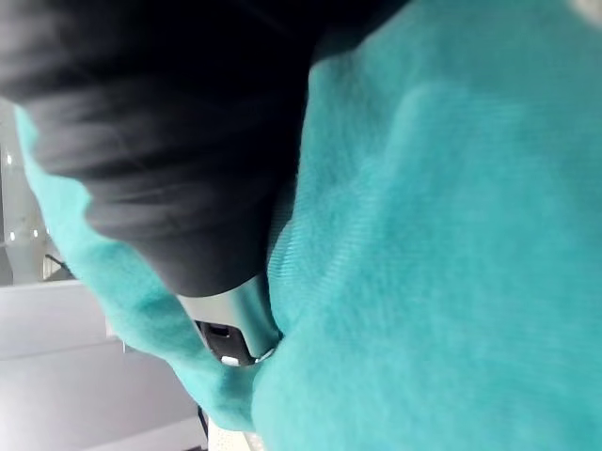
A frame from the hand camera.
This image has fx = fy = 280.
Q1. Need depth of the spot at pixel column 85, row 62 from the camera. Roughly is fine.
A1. I'd estimate 4 cm.

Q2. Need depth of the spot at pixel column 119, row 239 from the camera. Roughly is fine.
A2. I'd estimate 6 cm.

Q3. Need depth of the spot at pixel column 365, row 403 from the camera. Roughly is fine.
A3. I'd estimate 6 cm.

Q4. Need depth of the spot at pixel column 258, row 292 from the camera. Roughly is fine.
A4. I'd estimate 7 cm.

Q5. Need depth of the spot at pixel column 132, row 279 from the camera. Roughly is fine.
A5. I'd estimate 9 cm.

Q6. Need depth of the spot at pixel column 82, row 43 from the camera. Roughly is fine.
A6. I'd estimate 4 cm.

